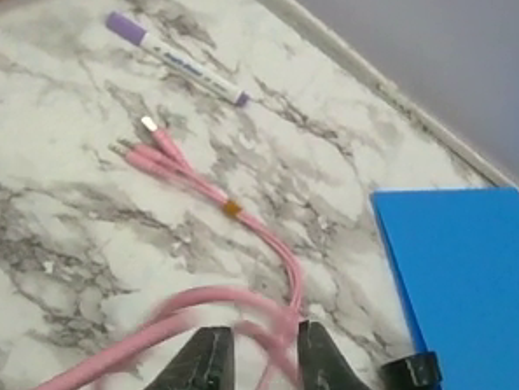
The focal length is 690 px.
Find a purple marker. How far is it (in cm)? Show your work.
Position in the image: (121, 25)
Edge pixels: (107, 16), (245, 102)
Size in pixels = √((245 − 107)² + (102 − 16)²) = 163 px
Real size ≈ 12.4 cm
Depth = focal length × real size ÷ size in pixels = 690 × 12.4 ÷ 163 = 52.5 cm
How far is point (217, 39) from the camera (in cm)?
56.7
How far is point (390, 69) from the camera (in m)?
0.62
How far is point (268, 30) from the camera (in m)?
0.59
